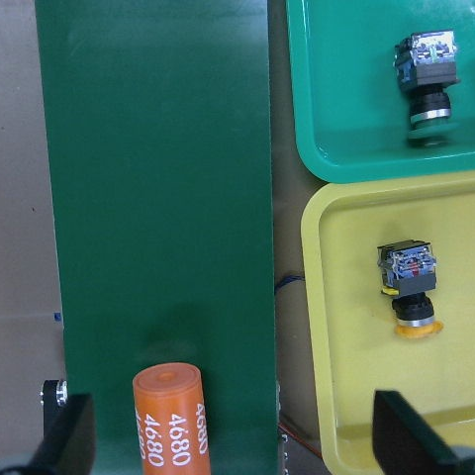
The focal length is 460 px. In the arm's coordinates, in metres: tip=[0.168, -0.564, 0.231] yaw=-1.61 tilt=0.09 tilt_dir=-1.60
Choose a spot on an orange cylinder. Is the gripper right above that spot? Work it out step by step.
Orange cylinder: pixel (167, 390)
Spot straight below the gripper: (195, 300)
Offset right in the picture ~ -0.021 m
Offset up in the picture ~ -0.045 m
Picture right, in the arm's axes = (cos(yaw), sin(yaw)) = (cos(-1.61), sin(-1.61)) = (-0.039, -0.999)
Picture up, in the arm's axes = (-sin(yaw), cos(yaw)) = (0.999, -0.039)
Move = offset right * picture right + offset up * picture up = -0.021 * (-0.039, -0.999) + (-0.045) * (0.999, -0.039) = (-0.044, 0.023) m
Goal = tip + move = (0.168, -0.564) + (-0.044, 0.023) = (0.124, -0.541) m
Distance to move = sqrt((-0.044)**2 + 0.023**2) = 0.050 m
Lined up (within 0.02 m)? 0.050 >= 0.02, so no
